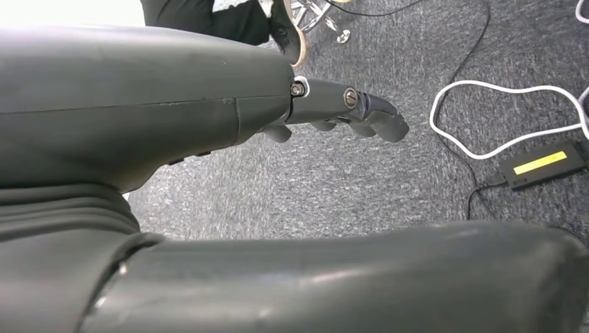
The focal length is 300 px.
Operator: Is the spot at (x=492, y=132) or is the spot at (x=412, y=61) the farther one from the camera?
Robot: Of the spot at (x=492, y=132) and the spot at (x=412, y=61), the more remote from the camera is the spot at (x=412, y=61).
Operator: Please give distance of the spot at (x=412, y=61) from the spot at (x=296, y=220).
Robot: The real-world distance between the spot at (x=412, y=61) and the spot at (x=296, y=220) is approximately 19.2in.
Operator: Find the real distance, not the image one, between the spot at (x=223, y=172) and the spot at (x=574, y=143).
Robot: Measured point to point, the spot at (x=223, y=172) and the spot at (x=574, y=143) are 34.4in apart.
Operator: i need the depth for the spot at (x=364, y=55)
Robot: The depth at the spot at (x=364, y=55) is 32.1in.
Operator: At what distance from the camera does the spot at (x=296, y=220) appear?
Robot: In this image, the depth of the spot at (x=296, y=220) is roughly 30.3in.
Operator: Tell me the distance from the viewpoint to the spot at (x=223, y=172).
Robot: Seen from the camera, the spot at (x=223, y=172) lies at a depth of 39.6in.
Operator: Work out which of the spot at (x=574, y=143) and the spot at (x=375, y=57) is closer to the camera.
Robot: Between the spot at (x=574, y=143) and the spot at (x=375, y=57), the one closer to the camera is the spot at (x=574, y=143).
